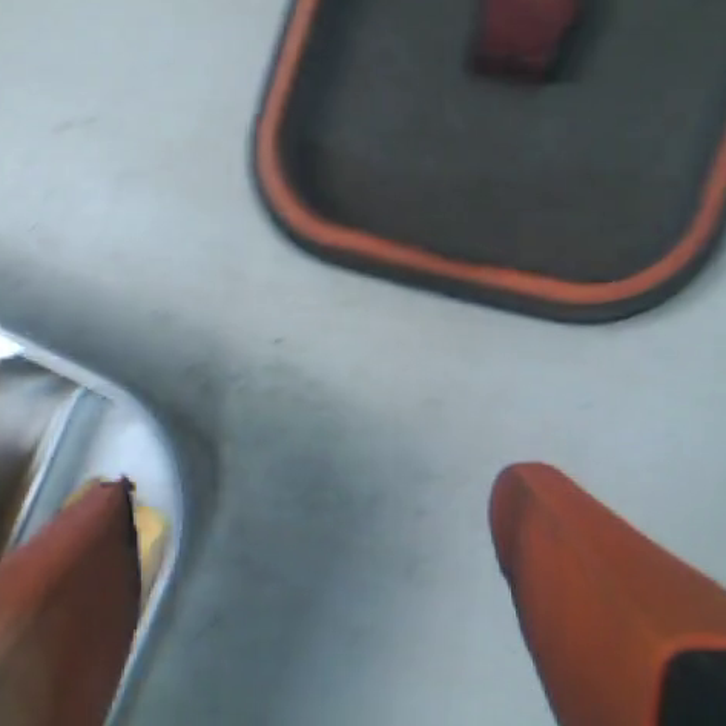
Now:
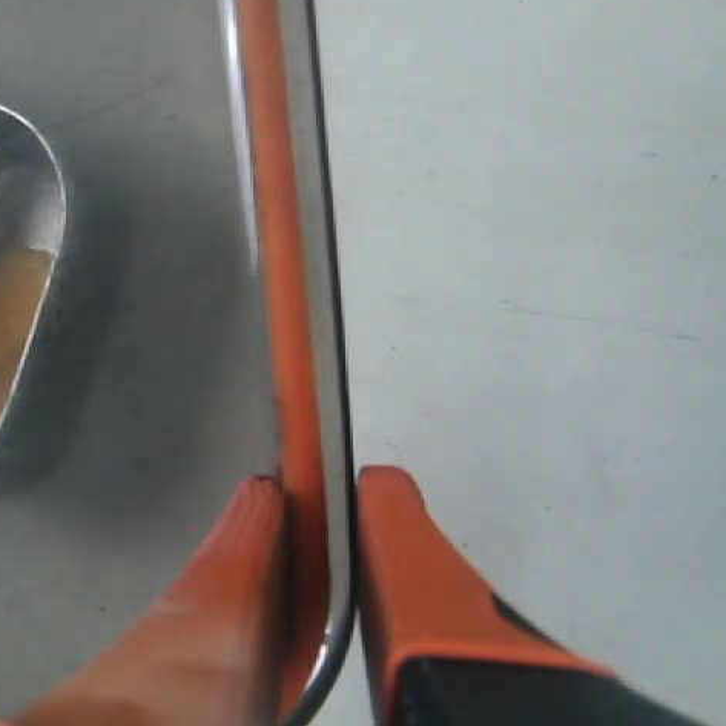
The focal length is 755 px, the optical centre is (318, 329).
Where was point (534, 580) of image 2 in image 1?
out of view
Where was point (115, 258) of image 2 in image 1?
[208, 498]
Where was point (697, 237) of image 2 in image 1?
out of view
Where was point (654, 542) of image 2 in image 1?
out of view
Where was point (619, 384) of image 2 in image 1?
out of view
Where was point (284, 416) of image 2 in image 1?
moved
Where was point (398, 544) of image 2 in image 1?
on the gripper
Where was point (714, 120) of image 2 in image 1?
out of view
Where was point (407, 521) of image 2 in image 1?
on the gripper
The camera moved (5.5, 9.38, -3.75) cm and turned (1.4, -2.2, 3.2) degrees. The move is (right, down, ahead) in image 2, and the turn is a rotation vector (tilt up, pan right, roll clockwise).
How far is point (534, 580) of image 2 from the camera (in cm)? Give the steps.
In image 1: out of view, so can't triangulate
Depth by eye ~ 25.3 cm
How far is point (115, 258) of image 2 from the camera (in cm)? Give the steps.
In image 1: (208, 498)
Lens distortion: small
With the camera's turn undone = (208, 498) rotated by (-1.4, 2.2, -3.2) degrees = (247, 522)
Shift in y = 522 - 258 = 264 px
Pixels from centre = 522 - 329 = 193 px
Depth = (focal length * move down - pixels from centre * move ahead) / shift = (755 * 9.38 - 193 * (-3.75)) / 264 = (7081.9 - (-723.75)) / 264 = 7805.65 / 264 = 29.6 cm
